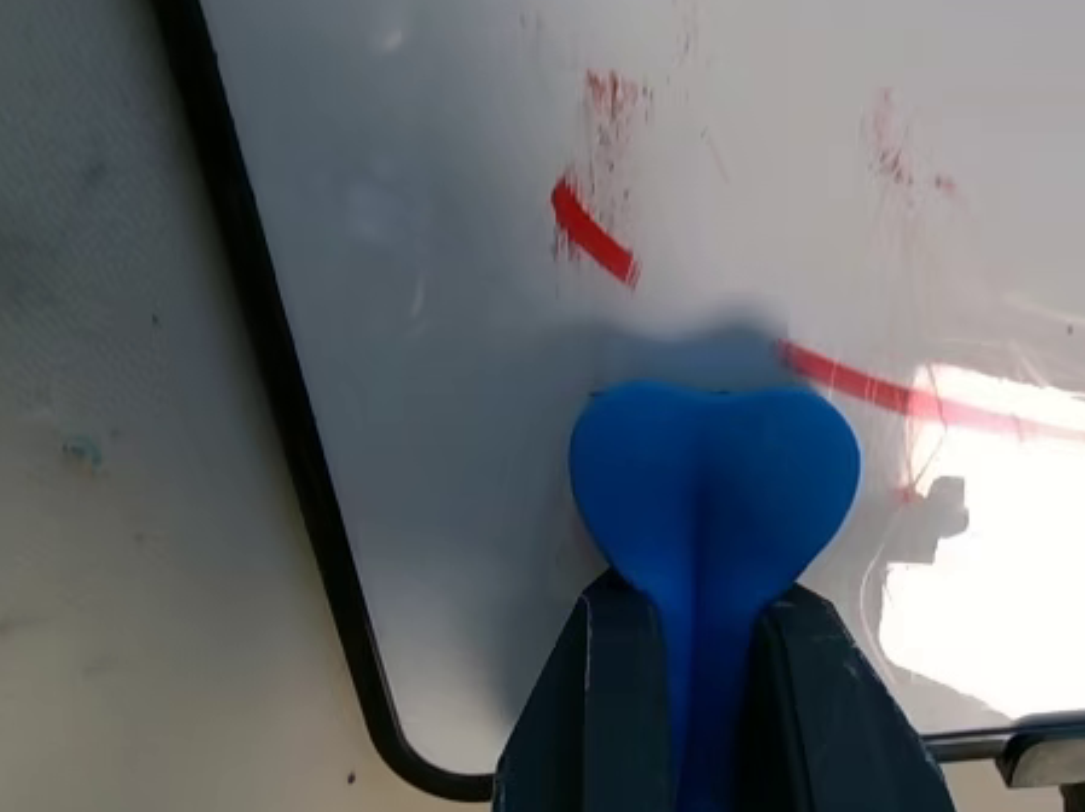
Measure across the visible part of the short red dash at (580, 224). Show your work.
Real size ≈ 1.5 cm
Edges: (552, 191), (634, 287)
Size in the image = sqrt((634 - 552)^2 + (287 - 191)^2) = 126 px
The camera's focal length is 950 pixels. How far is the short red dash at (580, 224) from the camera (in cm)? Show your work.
Depth = focal length * real size / size in the image = 950 * 1.5 / 126 = 11.3 cm
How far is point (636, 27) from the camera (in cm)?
10.7
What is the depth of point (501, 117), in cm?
11.0
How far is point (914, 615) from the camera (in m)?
0.141
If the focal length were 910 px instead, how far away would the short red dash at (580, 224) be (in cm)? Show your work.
Depth = focal length * real size / size in the image = 910 * 1.5 / 126 = 10.8 cm
